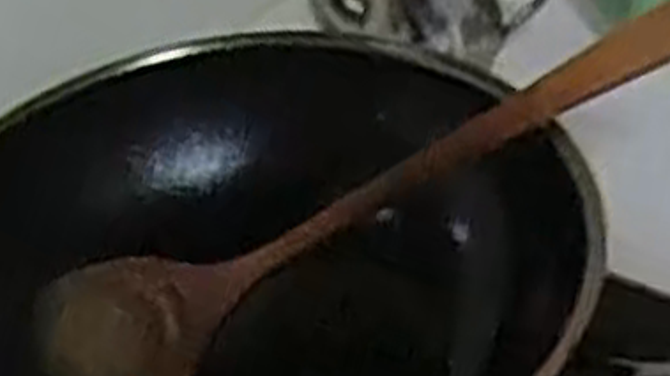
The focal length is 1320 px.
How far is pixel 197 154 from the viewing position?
2.310 feet

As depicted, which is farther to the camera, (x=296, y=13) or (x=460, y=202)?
(x=296, y=13)

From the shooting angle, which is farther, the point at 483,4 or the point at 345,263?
the point at 483,4

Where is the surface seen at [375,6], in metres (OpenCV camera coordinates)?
(0.028, -0.125, 0.915)

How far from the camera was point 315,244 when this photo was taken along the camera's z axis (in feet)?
2.031

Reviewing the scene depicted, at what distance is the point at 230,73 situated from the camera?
0.697 metres

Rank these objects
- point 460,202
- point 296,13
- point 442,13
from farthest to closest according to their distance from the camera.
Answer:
point 296,13 → point 442,13 → point 460,202

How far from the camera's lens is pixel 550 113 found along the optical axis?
61.5 cm

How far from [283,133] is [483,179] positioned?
13.7 centimetres

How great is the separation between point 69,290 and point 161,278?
0.146ft

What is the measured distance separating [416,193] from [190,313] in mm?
124

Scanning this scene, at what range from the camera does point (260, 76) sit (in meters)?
0.695

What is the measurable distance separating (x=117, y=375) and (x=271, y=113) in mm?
160

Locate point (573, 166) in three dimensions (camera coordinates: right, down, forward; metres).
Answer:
(0.109, -0.010, 0.595)

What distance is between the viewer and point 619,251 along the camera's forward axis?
108.3 centimetres

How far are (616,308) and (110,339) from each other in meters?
0.260

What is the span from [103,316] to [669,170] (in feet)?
1.710

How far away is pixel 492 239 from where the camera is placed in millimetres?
598

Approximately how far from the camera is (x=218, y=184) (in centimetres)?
70.6

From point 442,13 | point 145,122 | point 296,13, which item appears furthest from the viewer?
point 296,13

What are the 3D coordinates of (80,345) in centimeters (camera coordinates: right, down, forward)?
(-12.1, 7.5, 63.6)

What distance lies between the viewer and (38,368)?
0.626 m

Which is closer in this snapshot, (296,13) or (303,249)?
(303,249)
